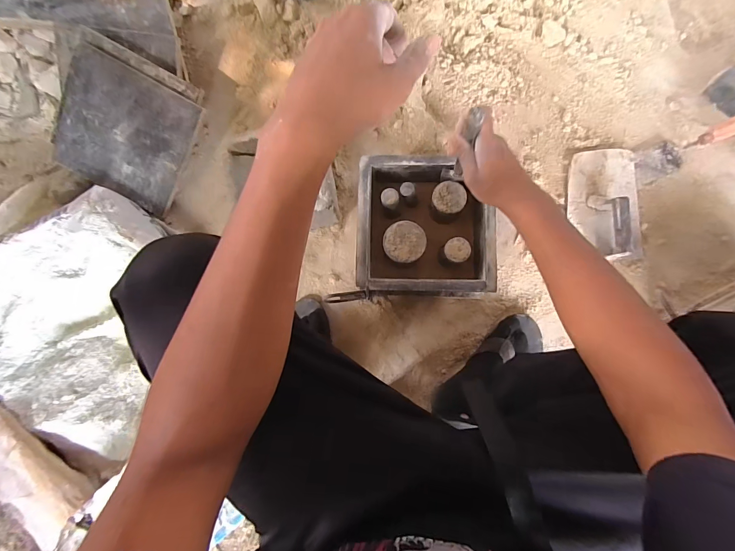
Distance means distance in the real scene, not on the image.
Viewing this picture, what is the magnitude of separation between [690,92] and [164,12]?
111.7 cm

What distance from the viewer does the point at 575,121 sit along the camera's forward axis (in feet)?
2.333

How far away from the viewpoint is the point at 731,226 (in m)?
0.664

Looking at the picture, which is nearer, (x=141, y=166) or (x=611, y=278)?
(x=611, y=278)

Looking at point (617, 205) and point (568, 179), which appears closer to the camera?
point (617, 205)

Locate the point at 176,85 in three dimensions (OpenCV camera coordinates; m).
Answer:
(-0.384, -0.383, 0.684)

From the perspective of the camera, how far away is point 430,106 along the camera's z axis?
73.8 cm

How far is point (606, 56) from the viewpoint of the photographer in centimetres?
73.3

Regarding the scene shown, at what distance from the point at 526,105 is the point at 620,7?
0.985 ft

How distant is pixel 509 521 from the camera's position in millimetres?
300

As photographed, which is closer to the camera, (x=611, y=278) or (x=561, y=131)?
(x=611, y=278)

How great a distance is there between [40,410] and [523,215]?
0.912 m

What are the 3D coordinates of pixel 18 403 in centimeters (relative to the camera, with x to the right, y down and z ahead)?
(-67.8, 24.9, 66.2)

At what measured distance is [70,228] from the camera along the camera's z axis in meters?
0.657

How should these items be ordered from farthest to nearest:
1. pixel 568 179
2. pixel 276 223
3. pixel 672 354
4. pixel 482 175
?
pixel 568 179
pixel 482 175
pixel 672 354
pixel 276 223

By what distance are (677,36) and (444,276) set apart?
0.722m

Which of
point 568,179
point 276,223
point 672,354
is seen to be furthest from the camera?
point 568,179

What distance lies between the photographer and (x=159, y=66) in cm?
70.6

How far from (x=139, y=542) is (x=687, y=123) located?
41.92 inches

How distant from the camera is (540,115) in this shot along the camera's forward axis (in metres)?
0.720

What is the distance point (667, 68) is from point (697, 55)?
0.084 m

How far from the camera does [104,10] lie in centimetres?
71.5

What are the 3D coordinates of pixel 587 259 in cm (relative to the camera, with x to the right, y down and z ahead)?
(22.5, -1.6, 34.8)
